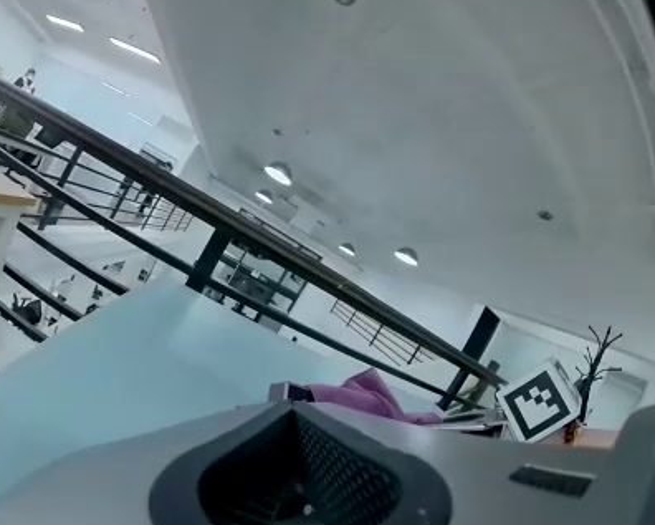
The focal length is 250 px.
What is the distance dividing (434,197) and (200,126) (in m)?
3.96

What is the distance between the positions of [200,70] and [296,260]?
302.0 centimetres

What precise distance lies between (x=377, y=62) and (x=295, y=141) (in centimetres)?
222.0

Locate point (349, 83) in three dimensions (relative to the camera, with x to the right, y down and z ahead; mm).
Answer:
(322, -2239, 2769)

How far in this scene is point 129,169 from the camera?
0.61m

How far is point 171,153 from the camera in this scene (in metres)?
4.16

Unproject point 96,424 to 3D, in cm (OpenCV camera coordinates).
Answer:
(-20.3, 14.7, 14.3)

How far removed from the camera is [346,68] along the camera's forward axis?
8.481 ft

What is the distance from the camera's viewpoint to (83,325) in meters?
0.24

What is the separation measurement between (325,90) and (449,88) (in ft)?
5.18

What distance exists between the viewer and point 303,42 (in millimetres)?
2375

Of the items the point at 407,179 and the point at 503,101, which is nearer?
the point at 503,101

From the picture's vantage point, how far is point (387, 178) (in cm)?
402.6

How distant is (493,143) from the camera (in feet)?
8.21

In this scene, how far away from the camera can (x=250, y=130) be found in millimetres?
4285

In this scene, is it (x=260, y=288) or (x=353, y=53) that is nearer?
(x=353, y=53)

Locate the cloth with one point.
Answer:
(363, 393)

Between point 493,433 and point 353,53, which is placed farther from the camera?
point 353,53
